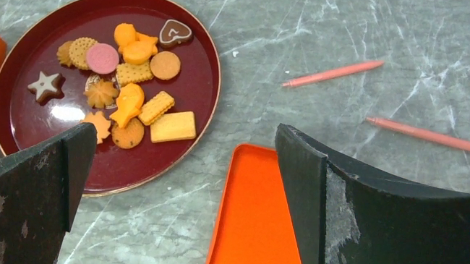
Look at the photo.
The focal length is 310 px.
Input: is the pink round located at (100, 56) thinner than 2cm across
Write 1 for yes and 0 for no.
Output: 0
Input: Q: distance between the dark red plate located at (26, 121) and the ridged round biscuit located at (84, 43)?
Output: About 13.1cm.
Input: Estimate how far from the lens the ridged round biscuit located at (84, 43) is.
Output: Estimated at 43.9cm.
